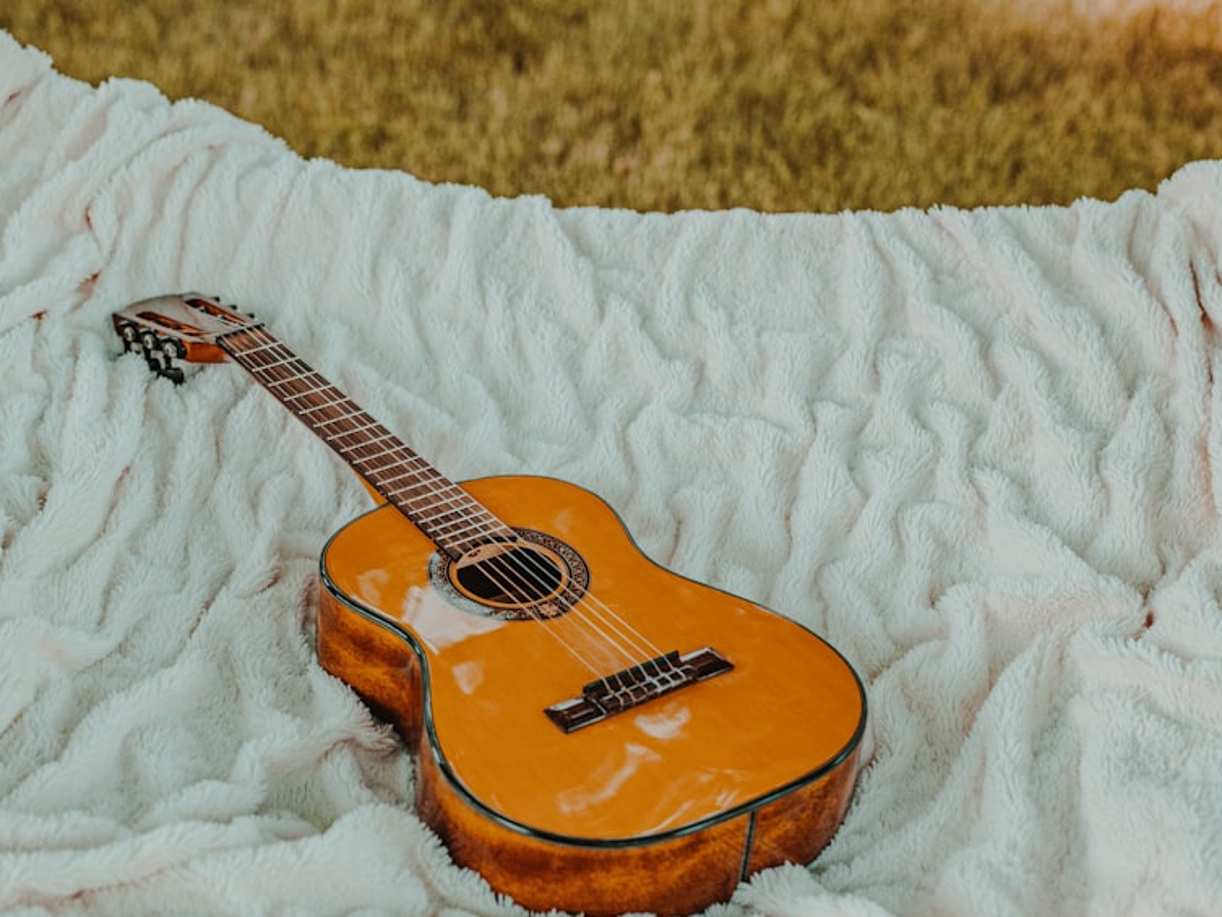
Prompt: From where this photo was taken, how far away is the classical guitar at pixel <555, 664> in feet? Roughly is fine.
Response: 6 ft from the camera.

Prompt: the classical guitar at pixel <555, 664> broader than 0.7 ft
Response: Yep.

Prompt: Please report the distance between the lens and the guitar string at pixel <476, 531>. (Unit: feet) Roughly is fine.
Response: The camera is 7 ft from the guitar string at pixel <476, 531>.

